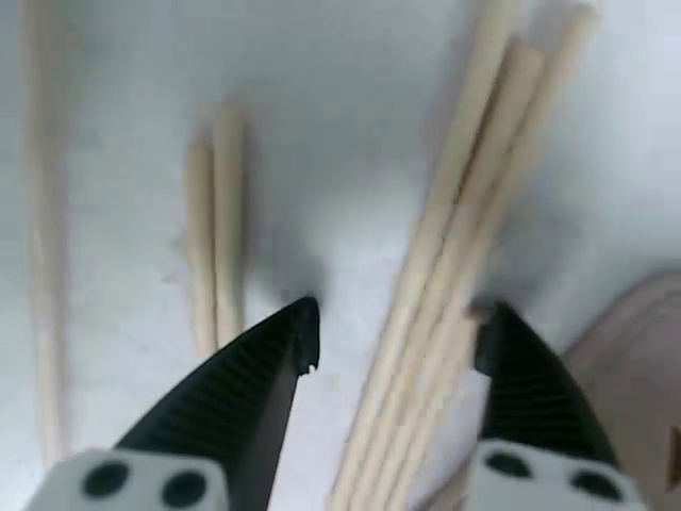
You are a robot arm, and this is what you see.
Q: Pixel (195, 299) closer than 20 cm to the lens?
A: Yep.
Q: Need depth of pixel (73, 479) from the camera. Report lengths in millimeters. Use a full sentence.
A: From the viewpoint of this photo, pixel (73, 479) is 73 mm away.
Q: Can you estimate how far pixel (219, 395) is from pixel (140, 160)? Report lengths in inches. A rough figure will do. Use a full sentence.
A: Pixel (219, 395) lies at a distance from pixel (140, 160) of about 2 in.
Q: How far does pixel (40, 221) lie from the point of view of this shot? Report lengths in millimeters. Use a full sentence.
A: The camera is separated from pixel (40, 221) by 123 mm.
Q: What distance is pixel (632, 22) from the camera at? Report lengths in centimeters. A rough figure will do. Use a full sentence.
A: The camera sees pixel (632, 22) at a depth of 11 cm.
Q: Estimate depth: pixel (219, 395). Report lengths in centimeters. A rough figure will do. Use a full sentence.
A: Measured from the camera, pixel (219, 395) is 10 cm away.
